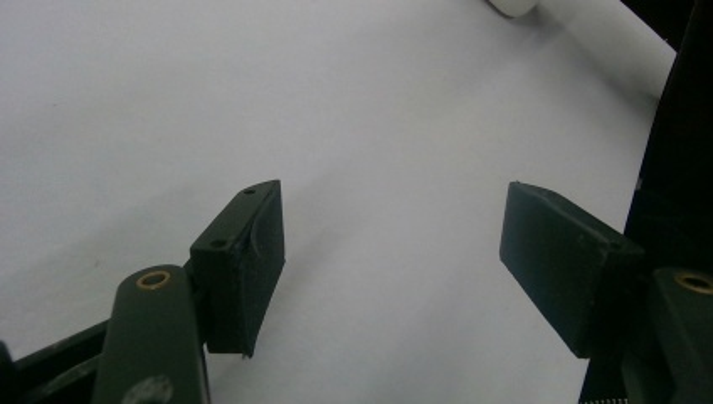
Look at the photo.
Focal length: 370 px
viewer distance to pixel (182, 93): 6.3 in
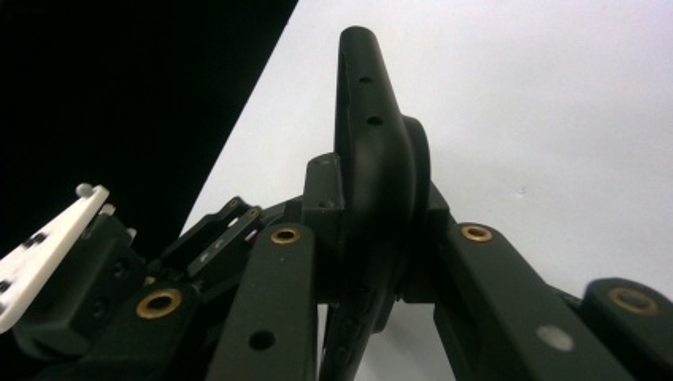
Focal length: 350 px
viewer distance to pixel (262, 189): 15.1 in
